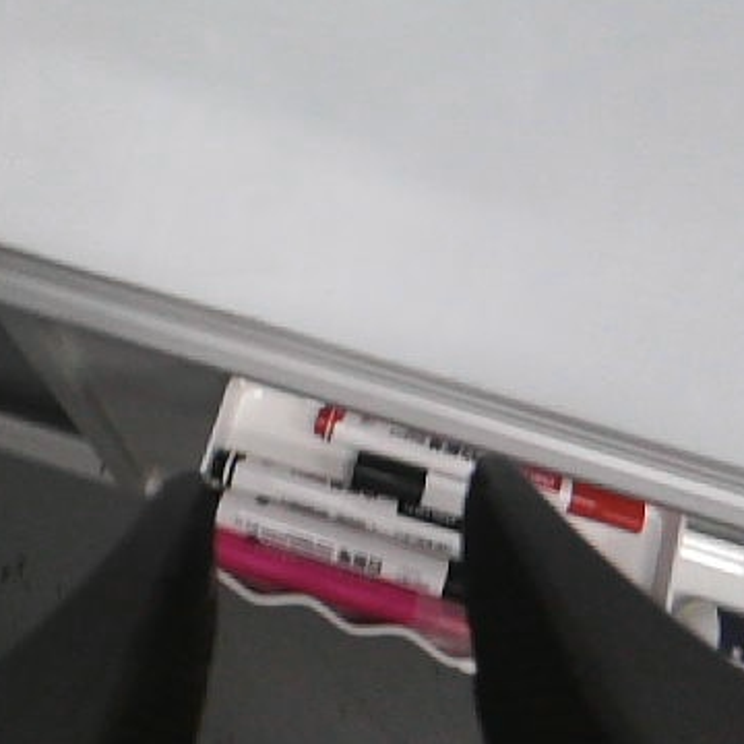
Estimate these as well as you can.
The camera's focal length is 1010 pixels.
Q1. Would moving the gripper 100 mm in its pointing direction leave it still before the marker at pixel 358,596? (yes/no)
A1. Yes.

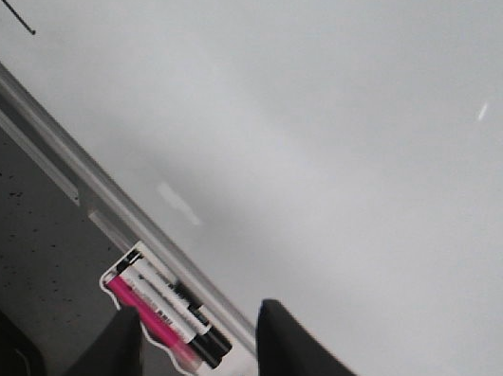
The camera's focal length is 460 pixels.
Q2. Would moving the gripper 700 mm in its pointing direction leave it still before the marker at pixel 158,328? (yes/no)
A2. No.

